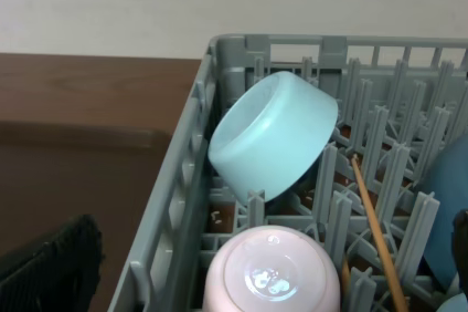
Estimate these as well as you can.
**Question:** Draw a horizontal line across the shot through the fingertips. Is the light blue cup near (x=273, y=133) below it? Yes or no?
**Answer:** no

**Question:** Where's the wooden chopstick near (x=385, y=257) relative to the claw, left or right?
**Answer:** right

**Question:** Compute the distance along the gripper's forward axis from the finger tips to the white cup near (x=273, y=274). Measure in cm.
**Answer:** approximately 3.6 centimeters

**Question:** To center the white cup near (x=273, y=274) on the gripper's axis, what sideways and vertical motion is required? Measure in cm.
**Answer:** right by 0.2 centimeters and down by 5.4 centimeters

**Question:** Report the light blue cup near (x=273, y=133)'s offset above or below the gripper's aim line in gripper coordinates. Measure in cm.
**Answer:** down by 4.7 centimeters

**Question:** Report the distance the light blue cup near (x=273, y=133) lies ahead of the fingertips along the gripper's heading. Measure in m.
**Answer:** approximately 0.150 meters

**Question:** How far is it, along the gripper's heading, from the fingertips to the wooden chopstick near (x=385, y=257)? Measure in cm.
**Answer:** approximately 12.0 centimeters

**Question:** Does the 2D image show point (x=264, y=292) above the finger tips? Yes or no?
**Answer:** no

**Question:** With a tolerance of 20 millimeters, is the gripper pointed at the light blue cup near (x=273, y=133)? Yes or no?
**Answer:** no

